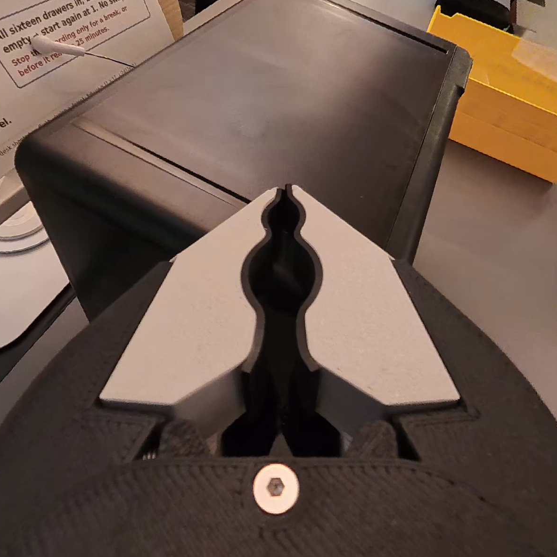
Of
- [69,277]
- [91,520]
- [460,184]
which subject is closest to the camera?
[91,520]

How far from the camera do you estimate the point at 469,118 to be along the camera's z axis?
51.6 cm

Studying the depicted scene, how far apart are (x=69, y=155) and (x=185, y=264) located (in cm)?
8.7

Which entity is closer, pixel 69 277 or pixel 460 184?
pixel 69 277

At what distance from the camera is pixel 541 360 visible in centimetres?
40.0

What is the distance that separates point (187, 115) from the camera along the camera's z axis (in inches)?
6.56

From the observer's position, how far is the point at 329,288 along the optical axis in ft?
0.291

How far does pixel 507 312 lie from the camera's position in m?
0.421

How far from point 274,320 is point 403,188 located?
0.085m

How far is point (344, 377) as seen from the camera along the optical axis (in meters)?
0.071

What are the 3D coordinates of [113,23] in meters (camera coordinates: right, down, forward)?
(-0.118, -0.182, 0.250)

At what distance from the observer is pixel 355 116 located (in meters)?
0.191

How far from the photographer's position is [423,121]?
20.0 cm

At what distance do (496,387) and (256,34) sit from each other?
0.227m

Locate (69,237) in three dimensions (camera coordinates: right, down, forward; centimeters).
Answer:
(-9.9, -2.1, 18.1)

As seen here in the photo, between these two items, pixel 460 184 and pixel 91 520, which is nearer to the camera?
pixel 91 520

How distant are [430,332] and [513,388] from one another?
16 mm
